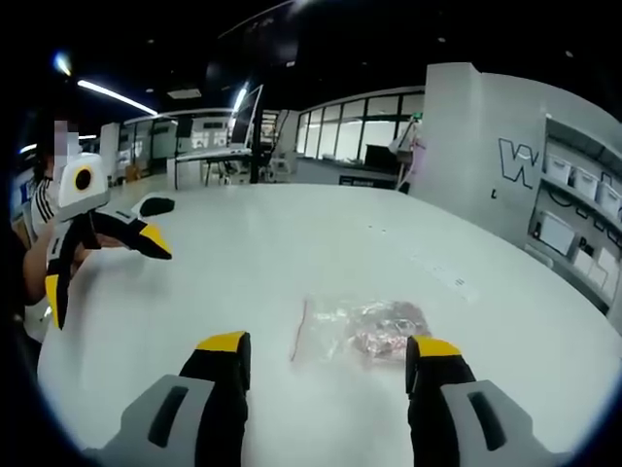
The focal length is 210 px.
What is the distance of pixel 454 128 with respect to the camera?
6.106ft

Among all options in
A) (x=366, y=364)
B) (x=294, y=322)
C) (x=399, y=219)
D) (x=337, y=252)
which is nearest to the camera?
(x=366, y=364)

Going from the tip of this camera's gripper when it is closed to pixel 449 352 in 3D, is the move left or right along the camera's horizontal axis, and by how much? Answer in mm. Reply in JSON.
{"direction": "right", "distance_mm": 51}

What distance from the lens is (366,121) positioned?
3.856 meters

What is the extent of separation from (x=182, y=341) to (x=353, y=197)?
0.673 metres

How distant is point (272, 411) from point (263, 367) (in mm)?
39

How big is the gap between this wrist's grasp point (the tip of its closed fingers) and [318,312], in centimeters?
7.9

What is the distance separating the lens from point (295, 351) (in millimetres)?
155

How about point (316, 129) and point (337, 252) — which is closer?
point (337, 252)

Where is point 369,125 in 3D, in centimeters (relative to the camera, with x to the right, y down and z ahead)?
(105.9, -248.4, 382.5)

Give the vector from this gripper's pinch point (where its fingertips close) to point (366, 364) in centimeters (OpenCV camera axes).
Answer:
(2.8, 5.0, 2.1)

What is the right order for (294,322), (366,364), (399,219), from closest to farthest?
(366,364) < (294,322) < (399,219)

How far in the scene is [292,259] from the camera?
0.293 m

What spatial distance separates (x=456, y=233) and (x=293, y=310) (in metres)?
0.541

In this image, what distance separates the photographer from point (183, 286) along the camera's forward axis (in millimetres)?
200

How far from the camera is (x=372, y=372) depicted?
0.464ft

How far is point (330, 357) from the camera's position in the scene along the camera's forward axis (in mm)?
154

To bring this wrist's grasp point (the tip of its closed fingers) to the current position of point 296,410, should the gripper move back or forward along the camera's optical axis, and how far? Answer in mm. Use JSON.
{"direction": "back", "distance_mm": 21}

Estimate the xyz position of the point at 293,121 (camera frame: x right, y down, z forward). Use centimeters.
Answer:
(-68.6, -308.8, 458.6)

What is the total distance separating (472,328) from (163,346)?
333 mm

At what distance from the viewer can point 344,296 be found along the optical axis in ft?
0.757

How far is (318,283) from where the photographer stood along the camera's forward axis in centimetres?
24.8

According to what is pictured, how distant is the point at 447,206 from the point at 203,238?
102.64 inches

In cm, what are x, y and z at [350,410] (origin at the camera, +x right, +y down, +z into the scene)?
(2.1, 12.2, 10.9)

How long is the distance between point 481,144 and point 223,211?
2618 mm

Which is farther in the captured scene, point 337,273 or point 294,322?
point 337,273

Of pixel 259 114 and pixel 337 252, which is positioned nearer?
pixel 337 252
